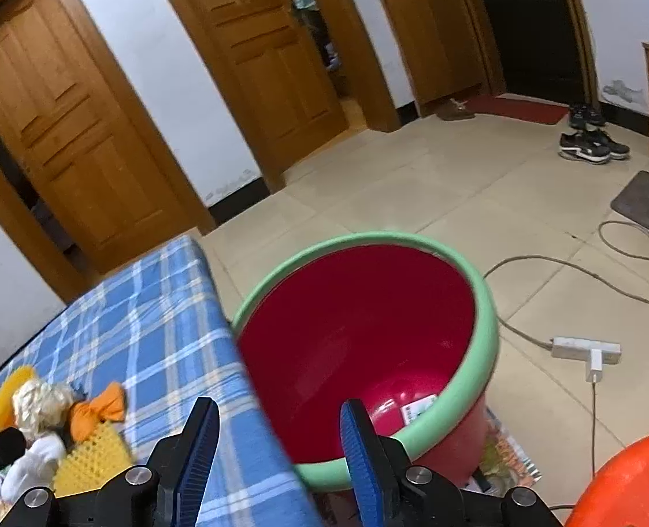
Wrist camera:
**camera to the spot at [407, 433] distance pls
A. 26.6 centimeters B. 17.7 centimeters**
B

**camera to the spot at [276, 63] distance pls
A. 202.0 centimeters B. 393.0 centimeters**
A

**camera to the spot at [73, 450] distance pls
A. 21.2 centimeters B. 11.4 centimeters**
A

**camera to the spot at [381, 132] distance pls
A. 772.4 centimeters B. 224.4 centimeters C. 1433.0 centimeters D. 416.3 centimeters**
B

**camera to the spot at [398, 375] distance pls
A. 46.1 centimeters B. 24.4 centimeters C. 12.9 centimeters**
A

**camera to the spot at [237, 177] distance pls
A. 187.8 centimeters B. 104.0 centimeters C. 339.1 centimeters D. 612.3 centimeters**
A

